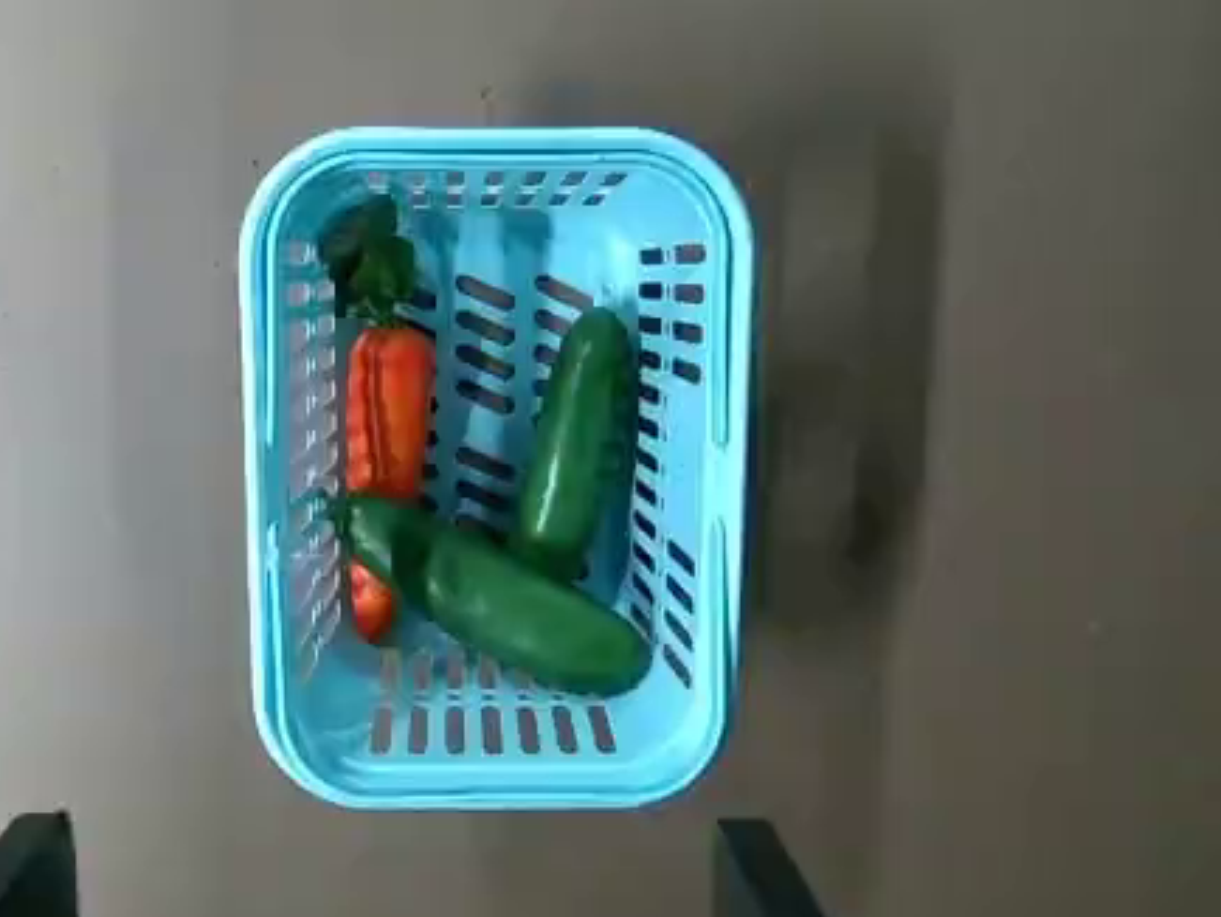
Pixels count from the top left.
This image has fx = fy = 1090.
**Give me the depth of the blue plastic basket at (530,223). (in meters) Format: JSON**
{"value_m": 0.566}

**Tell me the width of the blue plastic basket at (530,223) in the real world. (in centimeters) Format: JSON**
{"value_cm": 19.6}

